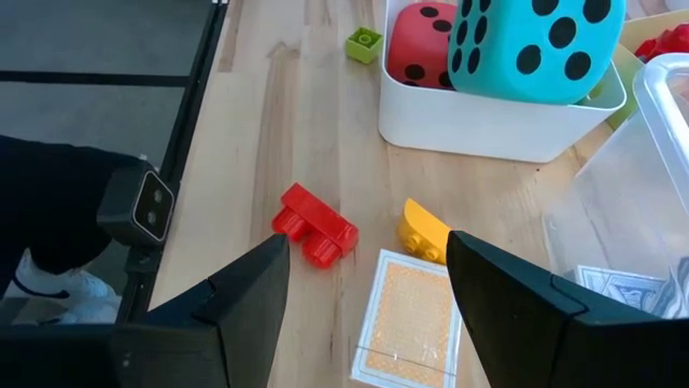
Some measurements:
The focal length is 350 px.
<question>Camera's-eye view: which sideways move, left or right, would carry the gripper clear of the yellow block at (422, 229)?</question>
<answer>left</answer>
<question>With zero at the image's left edge, would a horizontal ruler reading at the yellow block at (422, 229) exceed one at the red block at (314, 225)?</question>
<answer>yes</answer>
